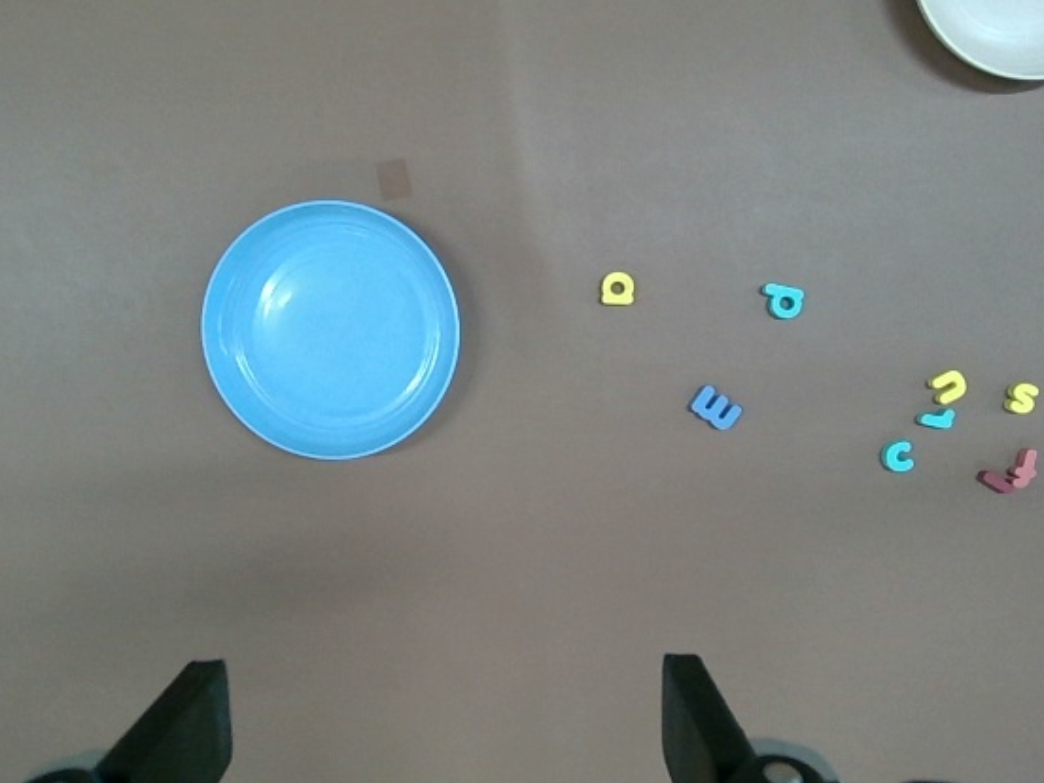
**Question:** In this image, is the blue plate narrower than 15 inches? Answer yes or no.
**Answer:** Yes

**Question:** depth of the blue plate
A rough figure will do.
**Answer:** 23 inches, roughly.

